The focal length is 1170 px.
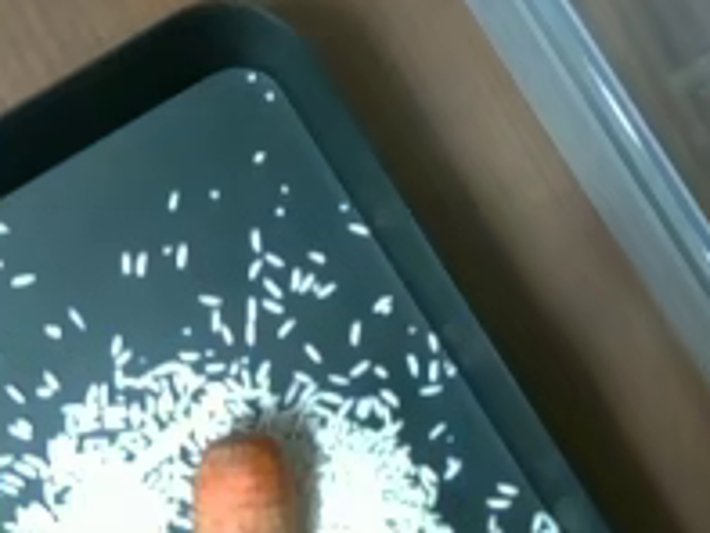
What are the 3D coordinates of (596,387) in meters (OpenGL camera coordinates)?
(0.073, -0.036, -0.351)

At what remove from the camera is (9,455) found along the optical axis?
13.60 inches

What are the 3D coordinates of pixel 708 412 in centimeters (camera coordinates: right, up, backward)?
(10.8, -4.4, -35.1)

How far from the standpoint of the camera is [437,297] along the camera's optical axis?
13.41 inches

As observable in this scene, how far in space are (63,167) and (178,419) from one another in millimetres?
80

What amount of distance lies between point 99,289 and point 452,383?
0.106 metres

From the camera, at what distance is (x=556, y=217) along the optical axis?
1.159 ft

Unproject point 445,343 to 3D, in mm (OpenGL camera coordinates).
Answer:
(27, -22, -348)

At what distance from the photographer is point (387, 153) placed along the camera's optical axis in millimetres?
354

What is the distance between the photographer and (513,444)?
34.5cm

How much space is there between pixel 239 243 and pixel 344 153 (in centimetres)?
4.1

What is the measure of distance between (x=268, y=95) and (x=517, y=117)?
2.97 inches

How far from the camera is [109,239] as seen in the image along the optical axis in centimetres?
34.8

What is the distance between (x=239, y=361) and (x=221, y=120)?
7.1 cm

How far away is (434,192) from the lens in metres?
0.353

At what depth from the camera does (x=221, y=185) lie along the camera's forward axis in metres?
0.349

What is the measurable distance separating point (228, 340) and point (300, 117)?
6.8 cm

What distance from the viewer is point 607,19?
354 millimetres
